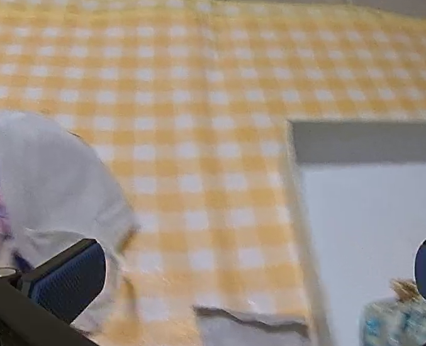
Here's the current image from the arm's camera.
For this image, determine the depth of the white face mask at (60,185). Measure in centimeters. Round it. 32 cm
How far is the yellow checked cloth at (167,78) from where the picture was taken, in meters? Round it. 0.50 m
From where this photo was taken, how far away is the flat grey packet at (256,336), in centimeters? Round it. 29 cm
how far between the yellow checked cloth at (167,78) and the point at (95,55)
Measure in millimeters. 93 mm
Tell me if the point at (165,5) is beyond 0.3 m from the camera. yes
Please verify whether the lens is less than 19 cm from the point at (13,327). yes
